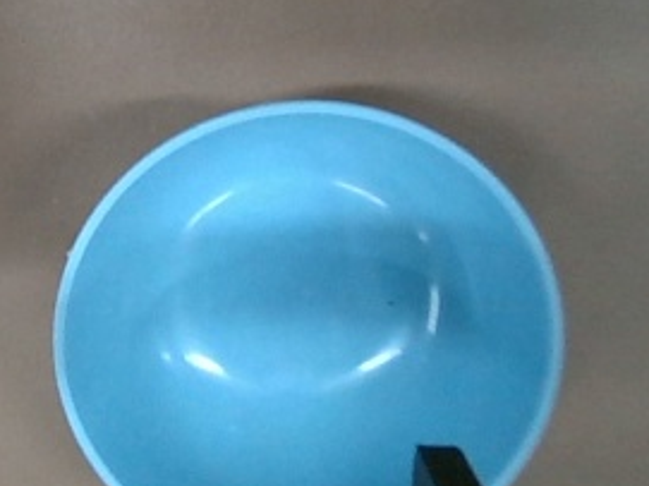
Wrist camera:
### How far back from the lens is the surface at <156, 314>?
28.9 cm

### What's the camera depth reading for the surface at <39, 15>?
26.8 cm

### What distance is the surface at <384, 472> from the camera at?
28.9 cm

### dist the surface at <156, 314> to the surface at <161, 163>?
6.1 cm

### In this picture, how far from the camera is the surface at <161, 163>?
24.8 cm

